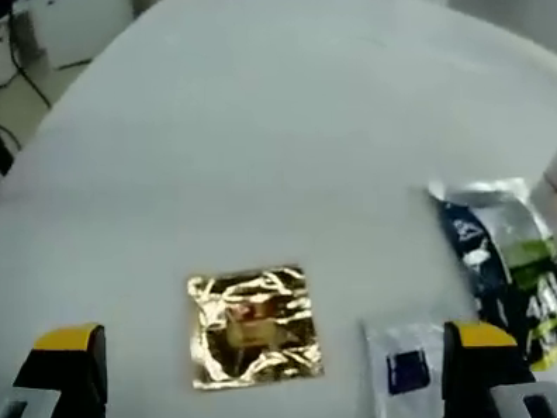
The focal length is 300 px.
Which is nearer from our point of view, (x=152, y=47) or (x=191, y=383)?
(x=191, y=383)

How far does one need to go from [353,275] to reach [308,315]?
1.40 inches

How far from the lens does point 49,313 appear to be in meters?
0.134

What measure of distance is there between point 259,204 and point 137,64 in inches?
11.39

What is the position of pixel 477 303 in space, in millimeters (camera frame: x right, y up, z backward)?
(123, -59, -147)

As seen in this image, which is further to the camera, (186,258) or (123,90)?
(123,90)

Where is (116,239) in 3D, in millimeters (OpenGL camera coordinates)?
(-103, -20, -170)

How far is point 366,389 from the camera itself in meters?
0.123

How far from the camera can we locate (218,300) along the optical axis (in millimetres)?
151

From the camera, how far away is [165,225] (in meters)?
0.178

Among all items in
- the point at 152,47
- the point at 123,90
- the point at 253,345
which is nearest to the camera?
the point at 253,345

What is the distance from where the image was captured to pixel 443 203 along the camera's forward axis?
0.638 feet

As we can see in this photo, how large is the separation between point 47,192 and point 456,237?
0.313 meters

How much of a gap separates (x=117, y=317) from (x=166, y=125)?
6.57 inches

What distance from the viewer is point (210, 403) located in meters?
0.117

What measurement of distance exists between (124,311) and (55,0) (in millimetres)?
2727

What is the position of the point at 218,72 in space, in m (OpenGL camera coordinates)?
(-0.065, 0.151, -0.302)

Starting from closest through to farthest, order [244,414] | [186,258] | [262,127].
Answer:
[244,414] < [186,258] < [262,127]

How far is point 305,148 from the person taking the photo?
22.5 cm

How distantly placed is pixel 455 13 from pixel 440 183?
928 mm

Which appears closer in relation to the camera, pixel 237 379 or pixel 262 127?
pixel 237 379

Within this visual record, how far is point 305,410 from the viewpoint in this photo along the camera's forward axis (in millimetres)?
117

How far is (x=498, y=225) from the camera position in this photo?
0.595 ft
